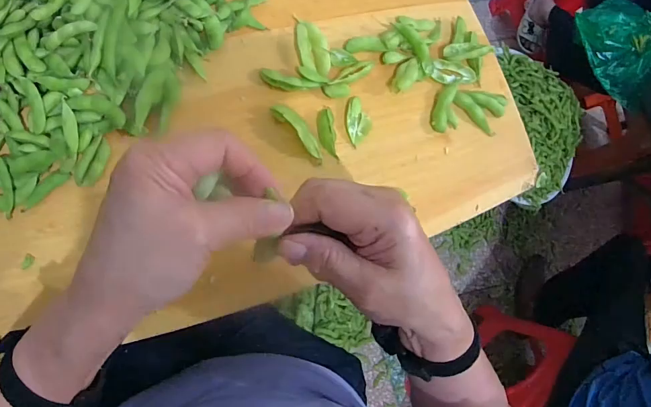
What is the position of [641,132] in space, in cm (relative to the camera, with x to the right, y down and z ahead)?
(109.9, -19.9, 109.7)

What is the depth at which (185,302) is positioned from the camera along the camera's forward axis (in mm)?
295

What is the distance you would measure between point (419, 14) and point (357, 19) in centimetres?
7.3

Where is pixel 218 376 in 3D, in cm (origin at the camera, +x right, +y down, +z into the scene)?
(-10.2, 17.6, 37.9)

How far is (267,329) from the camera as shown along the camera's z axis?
483mm

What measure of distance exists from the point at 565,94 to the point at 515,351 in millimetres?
704

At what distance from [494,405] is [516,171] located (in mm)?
231

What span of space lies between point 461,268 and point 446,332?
3.447 feet

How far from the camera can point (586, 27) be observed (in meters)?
0.89

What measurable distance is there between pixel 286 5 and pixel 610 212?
61.60 inches

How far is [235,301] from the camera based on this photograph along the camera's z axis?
302mm

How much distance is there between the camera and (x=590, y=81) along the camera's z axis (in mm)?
1411

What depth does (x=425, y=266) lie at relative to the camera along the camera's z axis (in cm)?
21.5

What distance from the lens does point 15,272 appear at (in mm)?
256

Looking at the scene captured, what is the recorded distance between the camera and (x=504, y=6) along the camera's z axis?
1.40 meters

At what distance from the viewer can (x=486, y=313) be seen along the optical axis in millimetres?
1169

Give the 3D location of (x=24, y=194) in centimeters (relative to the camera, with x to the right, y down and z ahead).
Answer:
(-23.1, -0.1, 25.9)
